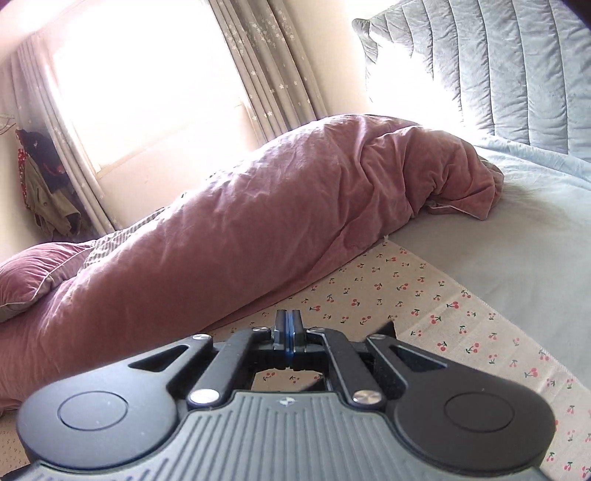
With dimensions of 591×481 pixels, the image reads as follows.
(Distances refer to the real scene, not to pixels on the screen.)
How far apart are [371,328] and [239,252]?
0.223m

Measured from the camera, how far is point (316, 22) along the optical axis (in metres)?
1.498

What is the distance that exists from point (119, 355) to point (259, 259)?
0.294 metres

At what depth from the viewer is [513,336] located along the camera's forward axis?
0.781 ft

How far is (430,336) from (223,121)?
213.4 cm

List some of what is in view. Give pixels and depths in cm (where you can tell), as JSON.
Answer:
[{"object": "grey bed", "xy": [517, 252], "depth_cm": 33.3}, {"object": "printed cloth", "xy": [454, 315], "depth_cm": 30.6}, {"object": "curtained window", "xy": [155, 74]}, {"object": "quilted headboard", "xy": [498, 70]}, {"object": "pink duvet", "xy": [258, 229], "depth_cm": 43.8}]

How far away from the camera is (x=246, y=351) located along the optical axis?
0.267 ft

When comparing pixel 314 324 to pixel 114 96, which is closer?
pixel 314 324

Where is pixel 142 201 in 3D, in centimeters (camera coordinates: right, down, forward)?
(-119.3, -44.6, 204.0)

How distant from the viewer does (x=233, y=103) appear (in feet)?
6.354

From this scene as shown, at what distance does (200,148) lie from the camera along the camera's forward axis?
2009 millimetres

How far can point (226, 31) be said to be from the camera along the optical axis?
1.524 metres

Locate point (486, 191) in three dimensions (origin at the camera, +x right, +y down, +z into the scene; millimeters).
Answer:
(372, -122, 420)

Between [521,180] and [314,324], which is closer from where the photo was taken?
[314,324]

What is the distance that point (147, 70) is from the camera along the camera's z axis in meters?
1.658

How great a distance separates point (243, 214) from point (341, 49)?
1.756m

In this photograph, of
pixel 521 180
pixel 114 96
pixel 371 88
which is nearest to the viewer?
pixel 521 180

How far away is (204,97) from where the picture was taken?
1875mm
